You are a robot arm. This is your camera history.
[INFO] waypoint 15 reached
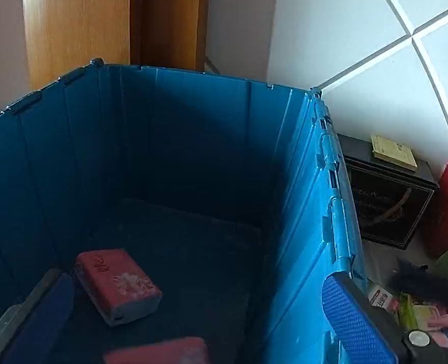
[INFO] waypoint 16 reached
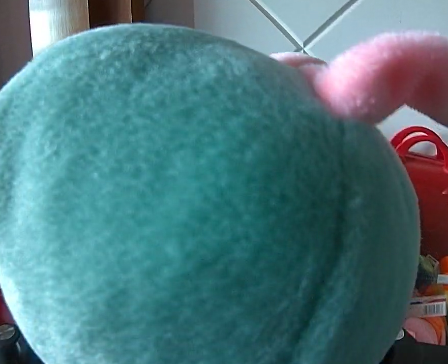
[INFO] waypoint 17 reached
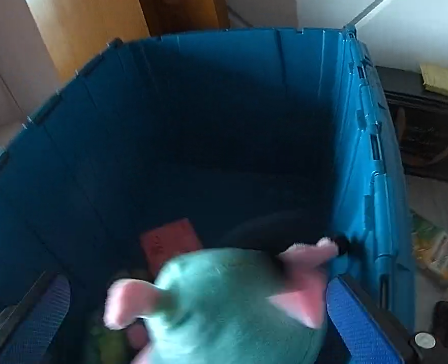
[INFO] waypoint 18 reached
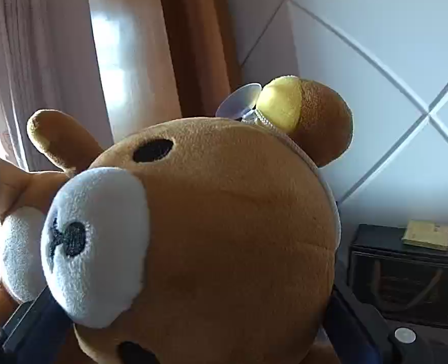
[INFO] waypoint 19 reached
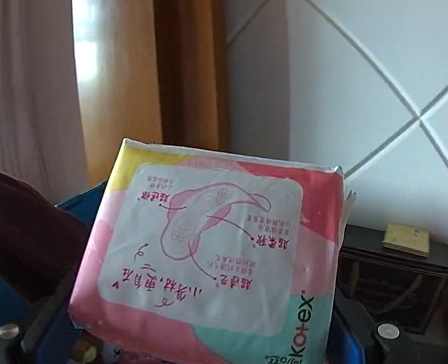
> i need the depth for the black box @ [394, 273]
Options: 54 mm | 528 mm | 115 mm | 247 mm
528 mm
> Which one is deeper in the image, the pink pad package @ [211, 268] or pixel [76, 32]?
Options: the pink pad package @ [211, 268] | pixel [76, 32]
pixel [76, 32]
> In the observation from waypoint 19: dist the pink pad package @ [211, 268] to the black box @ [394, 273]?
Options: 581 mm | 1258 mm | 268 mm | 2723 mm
581 mm
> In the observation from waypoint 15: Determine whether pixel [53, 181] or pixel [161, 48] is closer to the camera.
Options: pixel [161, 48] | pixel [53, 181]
pixel [53, 181]
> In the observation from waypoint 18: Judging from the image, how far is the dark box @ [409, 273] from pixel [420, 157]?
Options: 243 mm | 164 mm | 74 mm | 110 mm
243 mm
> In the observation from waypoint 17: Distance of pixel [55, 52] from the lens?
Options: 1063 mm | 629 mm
629 mm
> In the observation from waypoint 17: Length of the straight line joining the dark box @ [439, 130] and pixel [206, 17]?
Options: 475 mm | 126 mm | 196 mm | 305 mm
475 mm
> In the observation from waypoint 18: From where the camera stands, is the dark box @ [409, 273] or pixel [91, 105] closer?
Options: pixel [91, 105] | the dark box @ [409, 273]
the dark box @ [409, 273]
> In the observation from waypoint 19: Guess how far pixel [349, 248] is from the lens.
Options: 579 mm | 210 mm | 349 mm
579 mm
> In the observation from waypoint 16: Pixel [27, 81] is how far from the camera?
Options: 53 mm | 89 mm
53 mm
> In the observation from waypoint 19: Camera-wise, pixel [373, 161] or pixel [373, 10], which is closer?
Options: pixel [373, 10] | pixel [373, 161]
pixel [373, 10]
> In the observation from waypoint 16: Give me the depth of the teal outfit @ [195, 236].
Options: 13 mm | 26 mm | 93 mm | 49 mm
49 mm
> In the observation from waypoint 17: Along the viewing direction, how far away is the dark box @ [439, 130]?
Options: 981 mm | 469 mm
469 mm
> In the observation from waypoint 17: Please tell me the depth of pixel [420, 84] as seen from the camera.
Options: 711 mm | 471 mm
471 mm
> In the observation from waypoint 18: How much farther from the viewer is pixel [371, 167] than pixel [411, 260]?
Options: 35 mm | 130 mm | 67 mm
130 mm
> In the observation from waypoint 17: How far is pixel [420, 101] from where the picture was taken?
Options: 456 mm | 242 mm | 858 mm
456 mm
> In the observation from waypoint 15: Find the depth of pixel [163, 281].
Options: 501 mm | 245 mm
501 mm
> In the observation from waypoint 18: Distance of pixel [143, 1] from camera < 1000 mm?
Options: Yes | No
Yes
